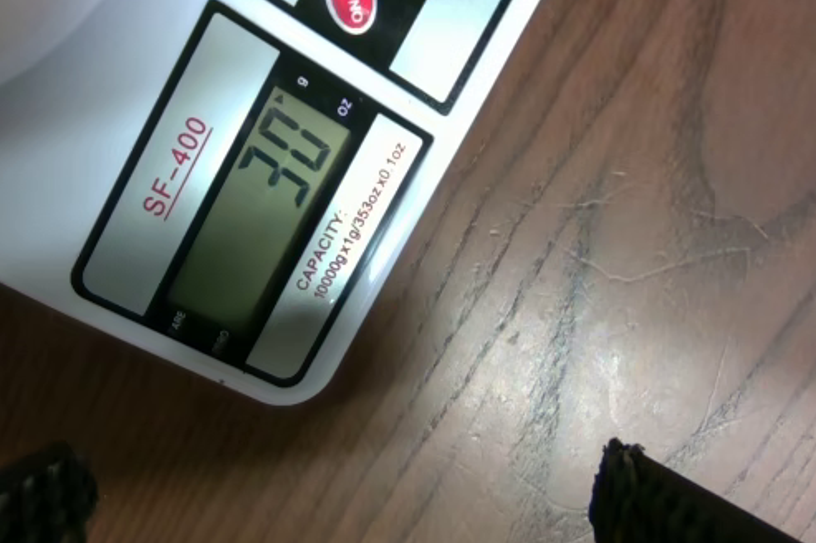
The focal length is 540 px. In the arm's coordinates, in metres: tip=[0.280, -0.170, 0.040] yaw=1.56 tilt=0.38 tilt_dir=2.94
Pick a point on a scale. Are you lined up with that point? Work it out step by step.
Scale: at (184, 184)
Where the gripper would land: (330, 398)
Offset right in the picture ≈ -0.033 m
Offset up in the picture ≈ 0.054 m
Picture right, in the arm's axes = (cos(yaw), sin(yaw)) = (cos(1.56), sin(1.56)) = (0.011, 1.000)
Picture up, in the arm's axes = (-sin(yaw), cos(yaw)) = (-1.000, 0.011)
Move = offset right × picture right + offset up × picture up = -0.033 × (0.011, 1.000) + 0.054 × (-1.000, 0.011) = (-0.054, -0.032) m
Goal = tip + move = (0.280, -0.170) + (-0.054, -0.032) = (0.226, -0.202) m
Distance to move = √((-0.054)² + (-0.032)²) = 0.063 m
Lined up (within 0.02 m)? 0.063 ≥ 0.02, so no
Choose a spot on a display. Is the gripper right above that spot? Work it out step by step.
Display: at (272, 187)
Where the gripper would land: (330, 398)
Offset right in the picture ≈ -0.014 m
Offset up in the picture ≈ 0.054 m
Picture right, in the arm's axes = (cos(yaw), sin(yaw)) = (cos(1.56), sin(1.56)) = (0.011, 1.000)
Picture up, in the arm's axes = (-sin(yaw), cos(yaw)) = (-1.000, 0.011)
Move = offset right × picture right + offset up × picture up = -0.014 × (0.011, 1.000) + 0.054 × (-1.000, 0.011) = (-0.054, -0.013) m
Goal = tip + move = (0.280, -0.170) + (-0.054, -0.013) = (0.226, -0.183) m
Distance to move = √((-0.054)² + (-0.013)²) = 0.056 m
Lined up (within 0.02 m)? 0.056 ≥ 0.02, so no
